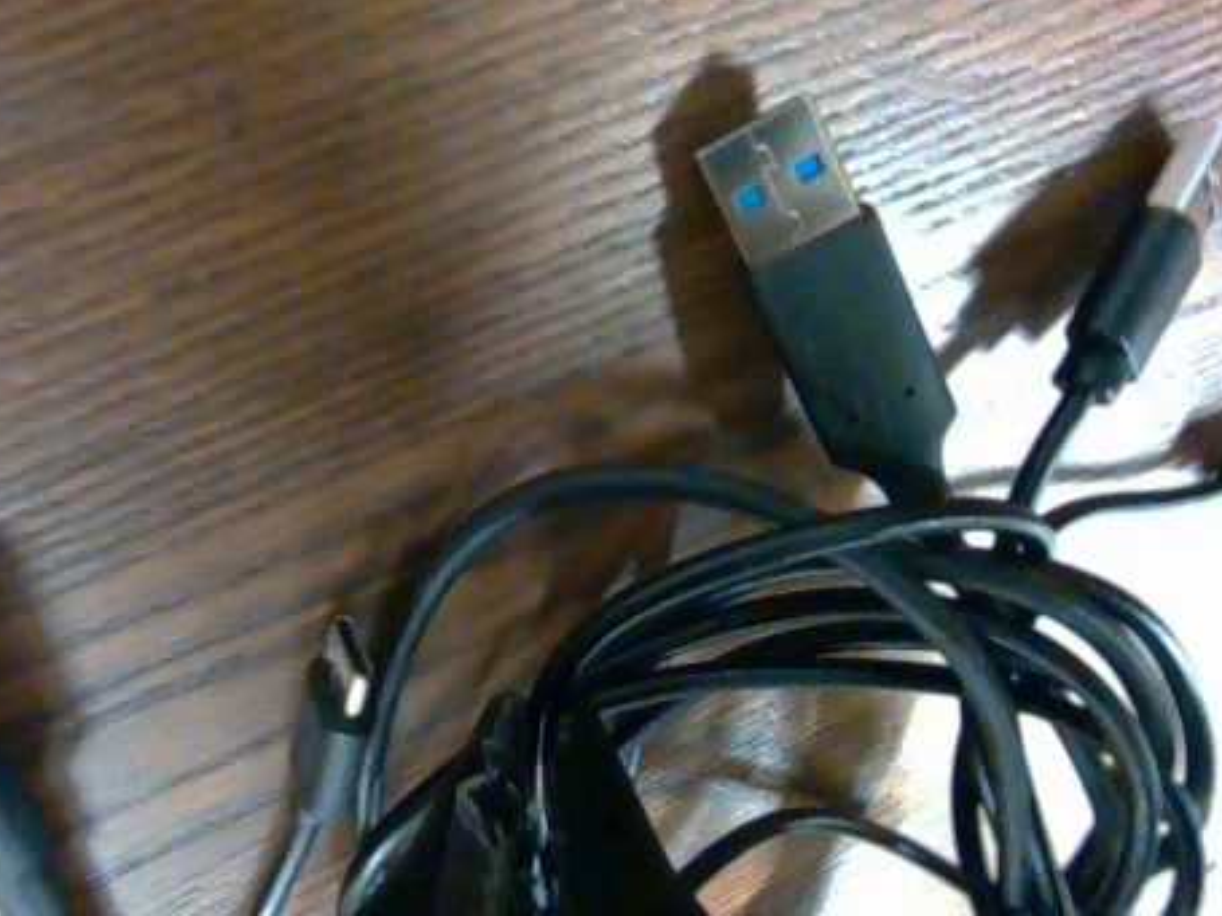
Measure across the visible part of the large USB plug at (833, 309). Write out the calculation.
Actual size ≈ 1.5 cm
Edges: (773, 335), (902, 281)
Size in the image = sqrt((902 - 773)^2 + (335 - 281)^2) = 140 px
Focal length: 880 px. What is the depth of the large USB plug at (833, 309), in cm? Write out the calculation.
Distance = focal length * actual size / size in the image = 880 * 1.5 / 140 = 9.4 cm
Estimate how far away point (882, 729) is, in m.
0.139
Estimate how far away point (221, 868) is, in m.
0.106
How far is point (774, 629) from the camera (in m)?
0.105
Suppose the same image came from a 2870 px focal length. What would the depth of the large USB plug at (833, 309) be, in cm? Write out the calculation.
Distance = focal length * actual size / size in the image = 2870 * 1.5 / 140 = 30.8 cm
